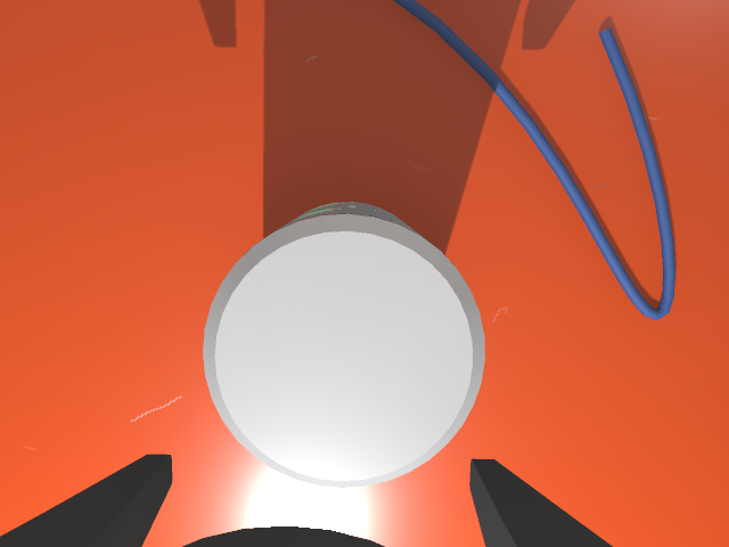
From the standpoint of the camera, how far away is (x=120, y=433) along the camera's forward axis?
0.270 metres

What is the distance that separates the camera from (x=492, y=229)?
260 millimetres

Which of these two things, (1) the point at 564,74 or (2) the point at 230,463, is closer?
(1) the point at 564,74

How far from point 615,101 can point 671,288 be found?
8.4 centimetres

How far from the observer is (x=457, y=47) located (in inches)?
9.61

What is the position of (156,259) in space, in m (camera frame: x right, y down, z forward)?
(-0.090, -0.006, 0.259)

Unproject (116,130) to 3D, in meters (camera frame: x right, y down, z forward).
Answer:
(-0.103, -0.060, 0.251)

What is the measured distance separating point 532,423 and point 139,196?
0.200 meters

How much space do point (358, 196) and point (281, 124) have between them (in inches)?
1.72

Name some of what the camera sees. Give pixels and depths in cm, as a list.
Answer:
- can [344,348]: 15.3 cm

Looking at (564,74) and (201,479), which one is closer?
(564,74)

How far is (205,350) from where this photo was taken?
0.511 feet

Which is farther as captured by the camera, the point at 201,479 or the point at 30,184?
the point at 201,479

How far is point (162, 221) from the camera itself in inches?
10.11

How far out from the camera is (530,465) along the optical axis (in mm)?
276

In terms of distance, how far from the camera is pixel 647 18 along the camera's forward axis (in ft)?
0.814

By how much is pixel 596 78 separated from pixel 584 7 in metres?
0.029

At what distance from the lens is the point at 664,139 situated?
25.6 centimetres
